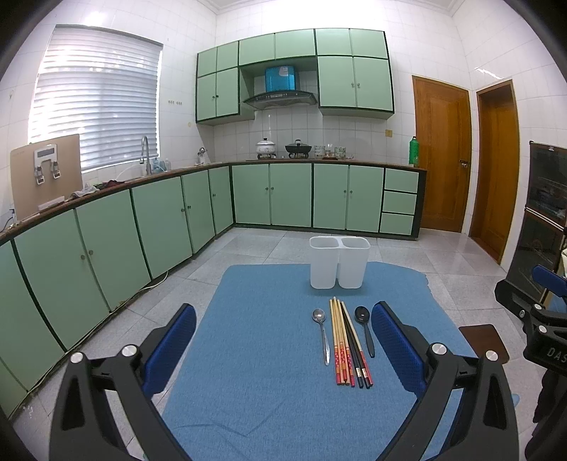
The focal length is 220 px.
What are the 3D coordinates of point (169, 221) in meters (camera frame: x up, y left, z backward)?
(0.150, 0.841, -1.463)

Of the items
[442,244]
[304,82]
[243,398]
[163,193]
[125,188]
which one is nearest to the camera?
[243,398]

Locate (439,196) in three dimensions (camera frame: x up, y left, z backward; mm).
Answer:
(554, -1959, -2168)

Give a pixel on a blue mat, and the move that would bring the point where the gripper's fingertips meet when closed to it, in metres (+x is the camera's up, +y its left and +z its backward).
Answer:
[269,354], offset (-0.175, 0.024, -0.233)

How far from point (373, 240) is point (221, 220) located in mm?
1588

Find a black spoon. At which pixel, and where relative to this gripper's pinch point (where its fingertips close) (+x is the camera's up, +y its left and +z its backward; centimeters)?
[365, 328], offset (-14.4, -17.1, -27.0)

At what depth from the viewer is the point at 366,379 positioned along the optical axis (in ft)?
0.94

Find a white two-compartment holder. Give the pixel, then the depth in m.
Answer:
[339, 261], 0.516 m

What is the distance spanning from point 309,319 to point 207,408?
0.930 feet

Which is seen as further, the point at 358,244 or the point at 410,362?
the point at 358,244

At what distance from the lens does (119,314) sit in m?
1.05

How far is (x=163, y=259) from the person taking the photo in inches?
57.12

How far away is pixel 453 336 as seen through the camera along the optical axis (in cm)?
33.6

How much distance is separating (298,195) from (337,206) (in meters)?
0.42

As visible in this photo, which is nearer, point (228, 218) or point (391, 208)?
point (391, 208)

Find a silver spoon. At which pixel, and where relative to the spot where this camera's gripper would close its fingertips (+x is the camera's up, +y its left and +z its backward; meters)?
(319, 315), offset (-0.124, -0.078, -0.310)

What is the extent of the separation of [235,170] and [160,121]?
102.0 cm

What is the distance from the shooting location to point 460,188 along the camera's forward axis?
2020 mm

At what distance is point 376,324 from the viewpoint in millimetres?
101

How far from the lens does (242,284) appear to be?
0.58 meters

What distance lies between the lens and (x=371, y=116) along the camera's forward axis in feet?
6.50
